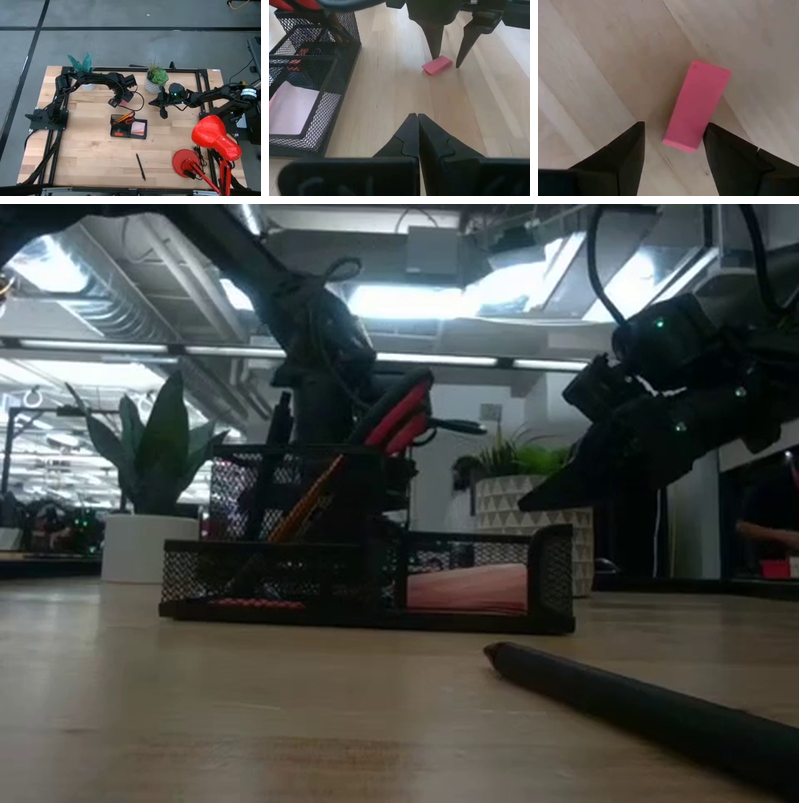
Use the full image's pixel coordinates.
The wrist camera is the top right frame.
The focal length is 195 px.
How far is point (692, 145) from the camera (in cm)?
10.0
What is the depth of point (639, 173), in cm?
8.9
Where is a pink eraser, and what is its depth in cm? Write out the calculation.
Location: (697, 106)
Edge pixels: (679, 149), (712, 65)
Apparent span = sqrt((712 - 679)^2 + (149 - 65)^2) = 90 px
True span: about 4.6 cm
Distance from the camera = focal length * true span / apparent span = 195 * 4.6 / 90 = 10.0 cm
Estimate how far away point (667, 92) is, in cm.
10.3
